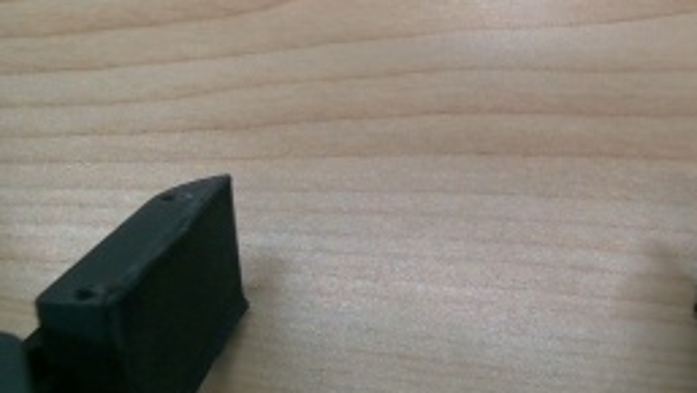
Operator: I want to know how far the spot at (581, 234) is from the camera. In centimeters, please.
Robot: 10.4 cm.
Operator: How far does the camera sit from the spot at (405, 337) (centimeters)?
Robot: 10.0 cm.
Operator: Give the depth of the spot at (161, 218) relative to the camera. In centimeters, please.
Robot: 7.9 cm.
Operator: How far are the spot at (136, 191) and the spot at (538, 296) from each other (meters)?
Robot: 0.078 m.
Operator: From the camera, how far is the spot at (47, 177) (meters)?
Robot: 0.122 m.
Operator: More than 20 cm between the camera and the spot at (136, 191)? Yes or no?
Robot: No.
